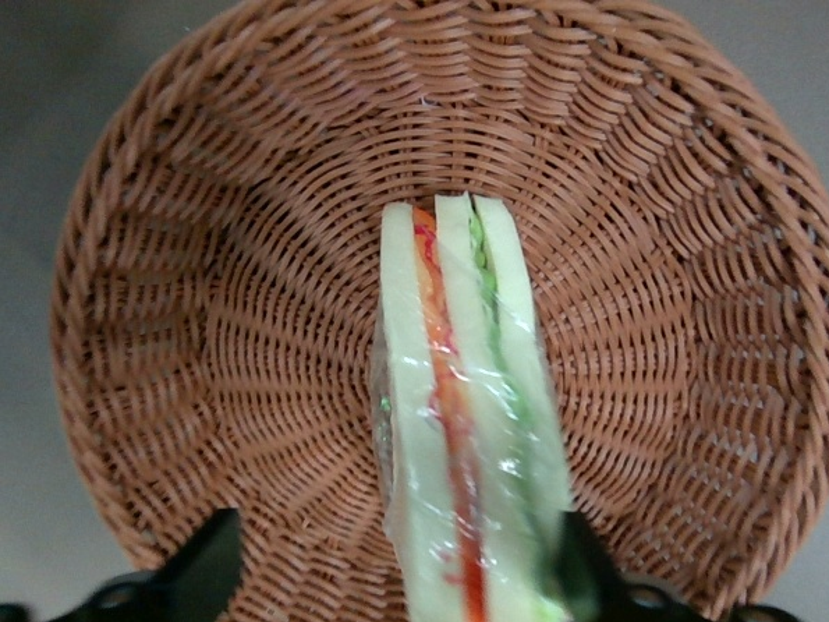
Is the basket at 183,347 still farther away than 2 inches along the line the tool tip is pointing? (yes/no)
yes
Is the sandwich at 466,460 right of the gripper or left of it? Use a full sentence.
In the photo, the sandwich at 466,460 is found to the right of the gripper.
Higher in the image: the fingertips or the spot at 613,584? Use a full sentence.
The fingertips are higher in the image.
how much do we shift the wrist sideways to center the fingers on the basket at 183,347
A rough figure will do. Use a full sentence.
The left/right displacement of the basket at 183,347 relative to the tool tip is 11 centimeters to the left.
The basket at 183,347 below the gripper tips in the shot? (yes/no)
No.
